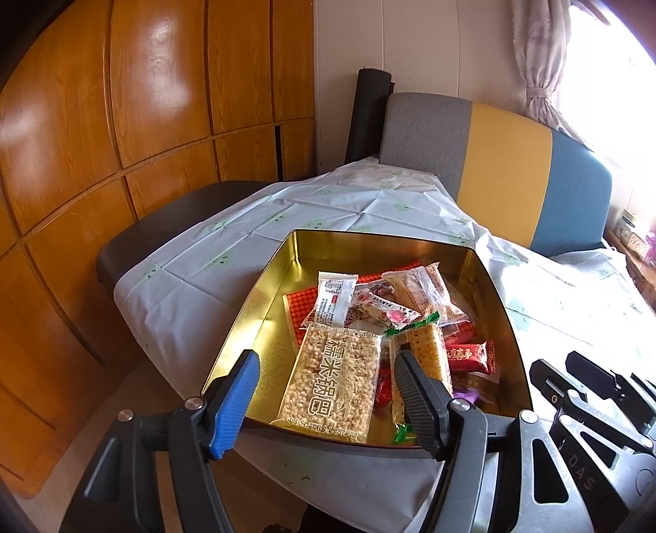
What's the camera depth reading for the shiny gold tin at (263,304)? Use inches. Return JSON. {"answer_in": 12}
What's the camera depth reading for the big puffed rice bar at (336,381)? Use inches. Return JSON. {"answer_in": 8}
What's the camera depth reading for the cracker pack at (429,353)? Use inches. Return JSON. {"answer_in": 8}
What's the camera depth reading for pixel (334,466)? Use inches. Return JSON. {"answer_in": 7}
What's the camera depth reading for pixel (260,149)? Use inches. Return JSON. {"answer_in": 40}
